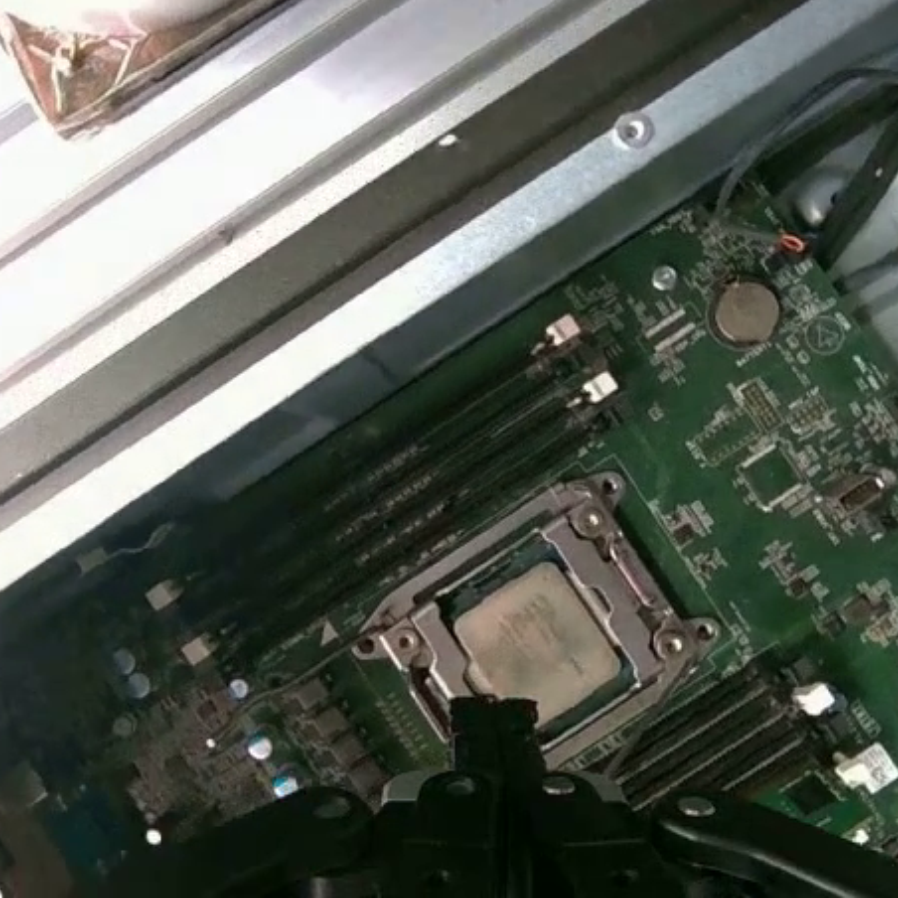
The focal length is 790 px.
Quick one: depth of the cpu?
Maybe 246 millimetres.

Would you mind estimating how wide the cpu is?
I'd put it at 42 millimetres.

